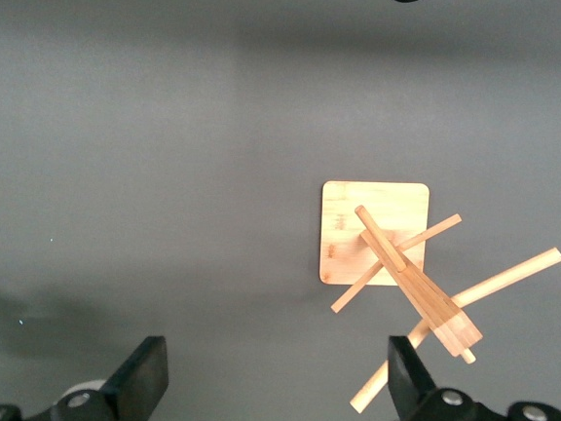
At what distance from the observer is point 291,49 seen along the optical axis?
1.823ft

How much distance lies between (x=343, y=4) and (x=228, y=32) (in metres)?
0.172

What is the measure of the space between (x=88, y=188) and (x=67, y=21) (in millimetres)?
246

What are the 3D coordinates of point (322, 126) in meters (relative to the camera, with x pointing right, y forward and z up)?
(0.064, 0.567, 0.127)

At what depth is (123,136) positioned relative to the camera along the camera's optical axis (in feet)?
1.915

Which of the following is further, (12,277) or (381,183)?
(12,277)

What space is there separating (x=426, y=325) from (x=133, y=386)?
220 millimetres

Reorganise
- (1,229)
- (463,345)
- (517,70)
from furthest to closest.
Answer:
(1,229), (517,70), (463,345)

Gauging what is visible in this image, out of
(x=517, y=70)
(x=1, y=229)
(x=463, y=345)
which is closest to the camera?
(x=463, y=345)

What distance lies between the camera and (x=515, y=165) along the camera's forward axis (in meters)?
0.561

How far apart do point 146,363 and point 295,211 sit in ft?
1.514

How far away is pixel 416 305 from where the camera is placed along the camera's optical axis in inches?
11.37

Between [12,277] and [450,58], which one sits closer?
[450,58]

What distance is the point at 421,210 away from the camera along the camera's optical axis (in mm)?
567

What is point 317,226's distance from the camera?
0.587 meters

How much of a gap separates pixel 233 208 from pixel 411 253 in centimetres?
28.5

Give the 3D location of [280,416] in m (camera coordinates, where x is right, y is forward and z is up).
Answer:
(-0.001, 0.629, -0.348)

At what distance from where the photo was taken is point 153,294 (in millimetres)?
612

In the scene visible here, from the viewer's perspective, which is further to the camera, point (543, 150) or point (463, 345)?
point (543, 150)

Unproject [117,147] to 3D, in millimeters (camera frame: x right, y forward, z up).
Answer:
(-249, 586, 96)

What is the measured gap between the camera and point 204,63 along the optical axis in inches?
22.22

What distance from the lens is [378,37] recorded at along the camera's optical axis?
0.547 meters

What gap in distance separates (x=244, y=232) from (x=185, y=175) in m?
0.126
